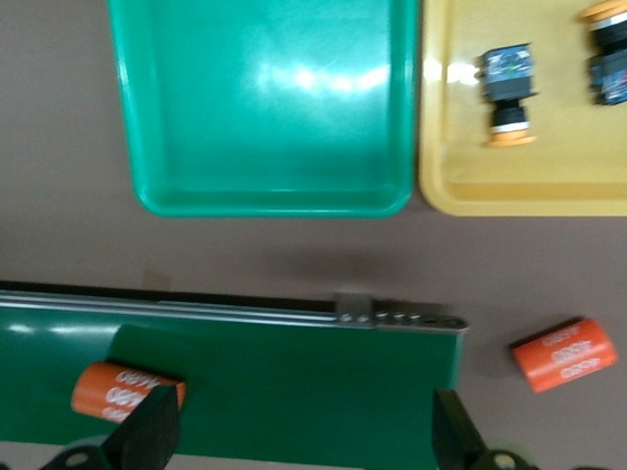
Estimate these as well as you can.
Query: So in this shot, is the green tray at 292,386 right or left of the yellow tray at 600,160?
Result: left
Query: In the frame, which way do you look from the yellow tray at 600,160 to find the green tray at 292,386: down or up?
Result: down
